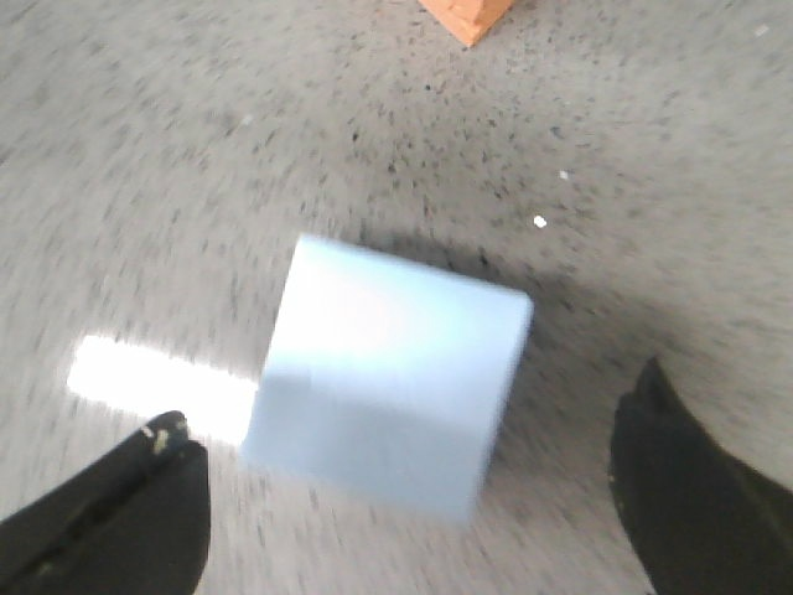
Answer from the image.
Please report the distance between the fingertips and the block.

about 1.2 inches

